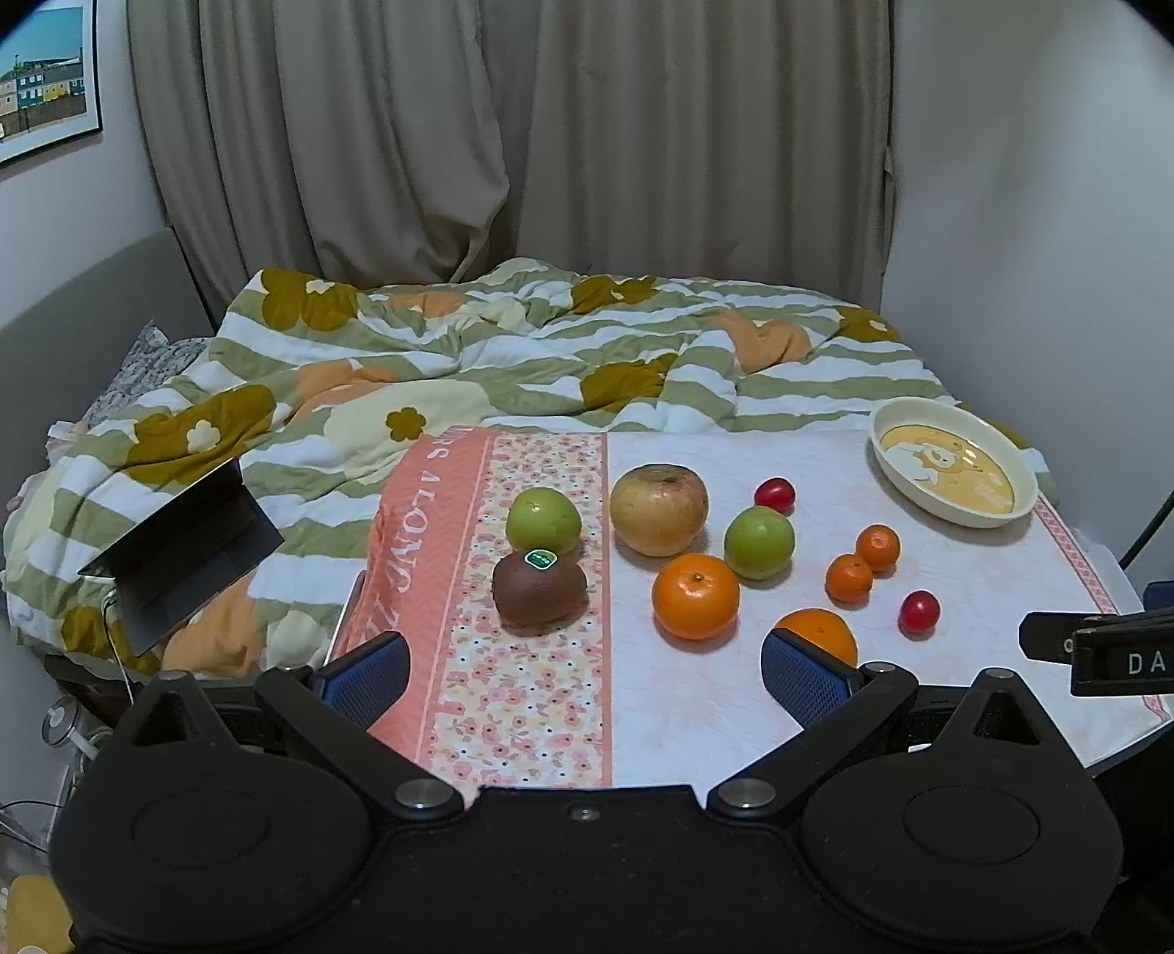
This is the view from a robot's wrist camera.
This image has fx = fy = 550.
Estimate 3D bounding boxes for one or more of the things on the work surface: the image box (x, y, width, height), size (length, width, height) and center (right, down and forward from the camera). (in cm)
red cherry tomato: [898, 591, 43, 45], [3.0, 2.4, 2.5], [24.0, 9.9, 33.8] cm
orange fruit: [652, 553, 88, 87], [5.5, 4.6, 4.4], [7.0, 8.3, 34.9] cm
brown kiwi: [492, 550, 96, 76], [6.1, 3.7, 4.0], [-3.2, 7.8, 36.2] cm
orange fruit: [825, 553, 48, 51], [3.1, 2.7, 2.8], [19.0, 7.6, 36.5] cm
orange fruit: [856, 525, 44, 47], [3.1, 2.7, 3.1], [22.6, 5.7, 38.5] cm

